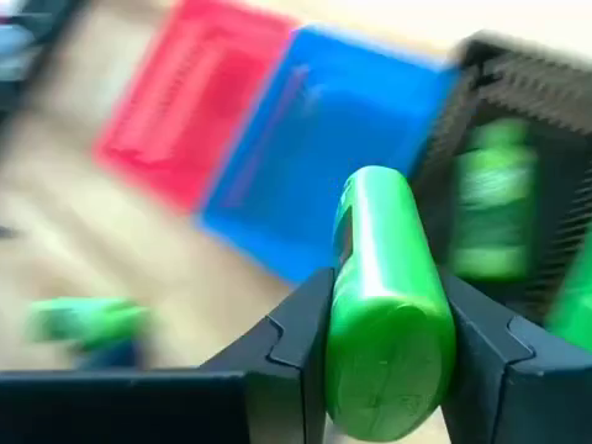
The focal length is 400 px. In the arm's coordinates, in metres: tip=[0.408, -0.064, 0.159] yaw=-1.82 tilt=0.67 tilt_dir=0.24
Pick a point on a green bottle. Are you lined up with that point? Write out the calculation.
Green bottle: at (379, 310)
Spot straight below the gripper: (385, 290)
Error right in the image ≈ 0.009 m
Error up in the image ≈ -0.006 m
Image right, in the arm's axes = (cos(yaw), sin(yaw)) = (cos(-1.82), sin(-1.82)) = (-0.247, -0.969)
Image up, in the arm's axes = (-sin(yaw), cos(yaw)) = (0.969, -0.247)
Move = error right × image right + error up × image up = 0.009 × (-0.247, -0.969) + (-0.006) × (0.969, -0.247) = (-0.008, -0.007) m
Goal = tip + move = (0.408, -0.064) + (-0.008, -0.007) = (0.400, -0.071) m
Length of the move = √((-0.008)² + (-0.007)²) = 0.011 m
Lined up (within 0.02 m)? 0.011 < 0.02, so yes
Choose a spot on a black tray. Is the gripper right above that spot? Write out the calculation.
Black tray: at (533, 99)
Spot straight below the gripper: (385, 290)
Error right in the image ≈ 0.058 m
Error up in the image ≈ 0.124 m
Image right, in the arm's axes = (cos(yaw), sin(yaw)) = (cos(-1.82), sin(-1.82)) = (-0.247, -0.969)
Image up, in the arm's axes = (-sin(yaw), cos(yaw)) = (0.969, -0.247)
Move = error right × image right + error up × image up = 0.058 × (-0.247, -0.969) + 0.124 × (0.969, -0.247) = (0.106, -0.087) m
Goal = tip + move = (0.408, -0.064) + (0.106, -0.087) = (0.514, -0.151) m
Length of the move = √(0.106² + (-0.087)²) = 0.137 m
Lined up (within 0.02 m)? 0.137 ≥ 0.02, so no
